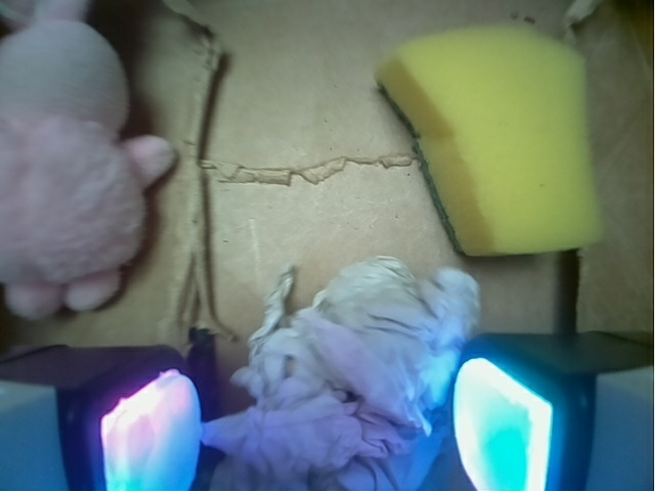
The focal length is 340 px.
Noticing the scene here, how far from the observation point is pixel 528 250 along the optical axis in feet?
0.231

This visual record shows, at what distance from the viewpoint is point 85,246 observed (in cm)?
7.8

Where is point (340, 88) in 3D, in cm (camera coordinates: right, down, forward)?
(0.9, -5.0, 10.3)

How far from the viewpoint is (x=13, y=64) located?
0.068 metres

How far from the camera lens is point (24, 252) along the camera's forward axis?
0.072m

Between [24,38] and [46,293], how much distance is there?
2.52 inches

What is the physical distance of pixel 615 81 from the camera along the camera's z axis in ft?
0.316

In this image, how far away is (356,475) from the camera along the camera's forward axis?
0.060 m

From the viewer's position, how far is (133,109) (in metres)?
0.103

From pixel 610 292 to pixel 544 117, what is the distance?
0.063 meters

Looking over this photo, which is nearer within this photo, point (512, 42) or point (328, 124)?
point (512, 42)

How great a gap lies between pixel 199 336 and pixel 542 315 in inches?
3.92

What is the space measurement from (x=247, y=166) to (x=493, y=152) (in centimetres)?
6.7

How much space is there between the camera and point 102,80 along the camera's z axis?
0.079 meters

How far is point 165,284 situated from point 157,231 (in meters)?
0.016

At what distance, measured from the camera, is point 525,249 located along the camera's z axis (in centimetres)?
7.1

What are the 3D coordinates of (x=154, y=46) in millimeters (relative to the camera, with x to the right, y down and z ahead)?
(-50, -64, 102)

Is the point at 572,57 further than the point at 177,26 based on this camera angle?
No

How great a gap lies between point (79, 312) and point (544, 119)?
0.450ft

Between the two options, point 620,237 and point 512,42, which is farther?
point 620,237

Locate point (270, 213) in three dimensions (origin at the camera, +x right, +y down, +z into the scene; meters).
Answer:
(-0.012, -0.011, 0.101)
